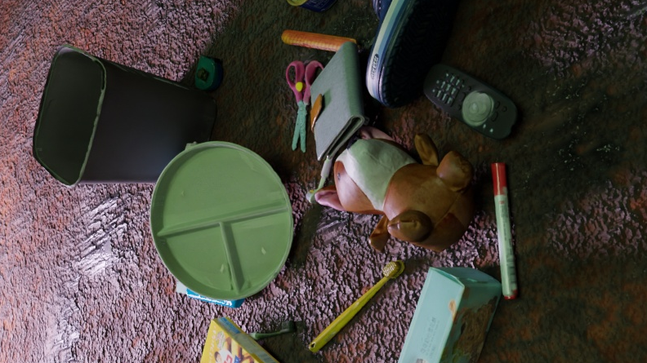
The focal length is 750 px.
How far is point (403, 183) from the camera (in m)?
0.795
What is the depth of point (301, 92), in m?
1.046
